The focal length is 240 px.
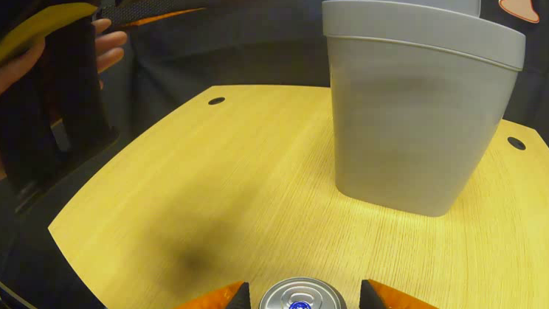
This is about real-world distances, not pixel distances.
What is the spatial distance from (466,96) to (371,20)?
0.109 m

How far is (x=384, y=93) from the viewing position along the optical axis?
0.628 feet

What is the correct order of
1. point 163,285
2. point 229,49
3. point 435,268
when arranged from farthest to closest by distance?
1. point 229,49
2. point 163,285
3. point 435,268

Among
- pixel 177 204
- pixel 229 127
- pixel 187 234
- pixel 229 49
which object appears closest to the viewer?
pixel 187 234

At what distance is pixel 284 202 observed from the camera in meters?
0.317

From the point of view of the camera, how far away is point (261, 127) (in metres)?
0.491

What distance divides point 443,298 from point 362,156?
212mm

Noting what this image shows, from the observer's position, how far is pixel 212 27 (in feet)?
1.966

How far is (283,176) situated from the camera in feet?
1.178

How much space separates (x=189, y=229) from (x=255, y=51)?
0.551 meters

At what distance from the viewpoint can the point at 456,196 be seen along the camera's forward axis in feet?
0.739

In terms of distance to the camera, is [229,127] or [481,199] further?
[229,127]

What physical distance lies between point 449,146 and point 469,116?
1.71 inches

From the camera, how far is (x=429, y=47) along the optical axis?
14.0 centimetres

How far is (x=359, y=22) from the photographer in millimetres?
160

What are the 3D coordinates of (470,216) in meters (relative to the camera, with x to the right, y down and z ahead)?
(0.274, 0.090, 0.235)

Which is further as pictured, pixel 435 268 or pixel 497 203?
pixel 497 203

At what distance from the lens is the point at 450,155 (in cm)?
19.2

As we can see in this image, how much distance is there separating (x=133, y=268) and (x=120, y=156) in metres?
0.375

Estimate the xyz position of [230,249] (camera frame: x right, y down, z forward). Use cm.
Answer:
(-5.8, 13.2, 26.8)

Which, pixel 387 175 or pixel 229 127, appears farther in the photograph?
pixel 229 127

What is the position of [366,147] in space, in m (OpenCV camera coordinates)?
(0.100, -0.010, 0.243)

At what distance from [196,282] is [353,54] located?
1.061 ft
